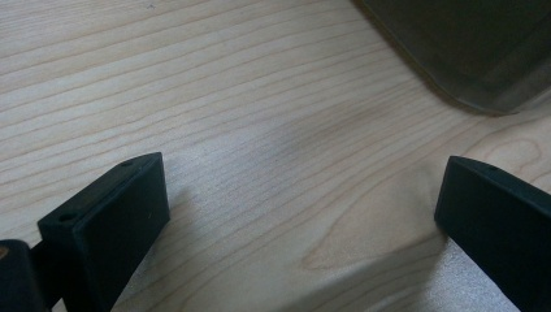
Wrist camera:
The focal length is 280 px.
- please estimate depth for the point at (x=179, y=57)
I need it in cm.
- That's 12.7 cm.
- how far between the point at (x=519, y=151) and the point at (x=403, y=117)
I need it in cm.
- They're about 4.7 cm apart.
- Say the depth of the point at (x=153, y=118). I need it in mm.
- 114 mm, roughly.
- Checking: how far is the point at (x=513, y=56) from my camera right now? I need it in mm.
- Maybe 94 mm.
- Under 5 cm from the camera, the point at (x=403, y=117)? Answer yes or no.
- No.
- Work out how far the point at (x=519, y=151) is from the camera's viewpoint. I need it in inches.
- Roughly 4.4 in.
